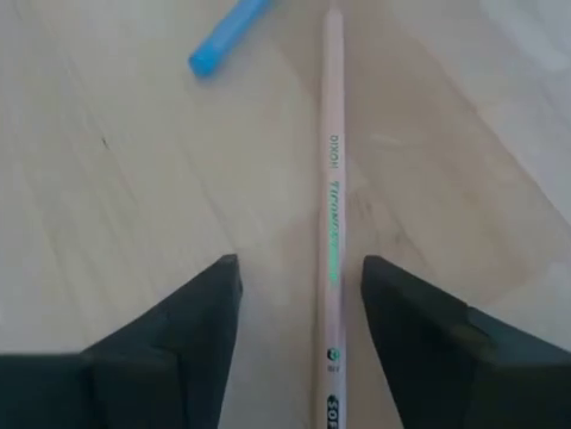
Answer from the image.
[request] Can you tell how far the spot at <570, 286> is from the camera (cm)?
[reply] about 9.4cm
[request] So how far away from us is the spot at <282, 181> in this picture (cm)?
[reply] about 9.4cm
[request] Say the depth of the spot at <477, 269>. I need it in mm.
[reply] about 93mm
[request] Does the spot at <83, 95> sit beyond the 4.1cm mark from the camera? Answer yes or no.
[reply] yes
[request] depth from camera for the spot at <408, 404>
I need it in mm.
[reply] about 68mm
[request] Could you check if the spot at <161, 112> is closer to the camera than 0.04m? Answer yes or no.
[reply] no
